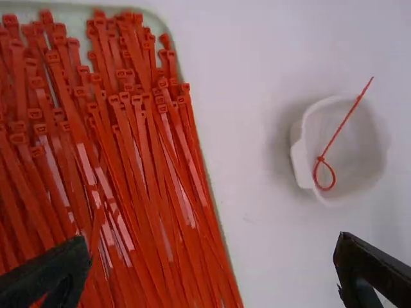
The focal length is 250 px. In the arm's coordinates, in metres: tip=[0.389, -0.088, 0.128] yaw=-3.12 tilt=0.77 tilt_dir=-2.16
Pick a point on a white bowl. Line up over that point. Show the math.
White bowl: at (302, 154)
Spot straight below the gripper: (130, 216)
Gap right in the picture ~ 0.192 m
Gap up in the picture ~ 0.067 m
Picture right, in the arm's axes = (cos(yaw), sin(yaw)) = (cos(-3.12), sin(-3.12)) = (-1.000, -0.022)
Picture up, in the arm's axes = (-sin(yaw), cos(yaw)) = (0.022, -1.000)
Move = gap right * picture right + gap up * picture up = 0.192 * (-1.000, -0.022) + 0.067 * (0.022, -1.000) = (-0.191, -0.071) m
Goal = tip + move = (0.389, -0.088) + (-0.191, -0.071) = (0.198, -0.159) m
Distance to move = sqrt((-0.191)**2 + (-0.071)**2) = 0.204 m
Already lined up (within 0.02 m)? 0.204 >= 0.02, so no
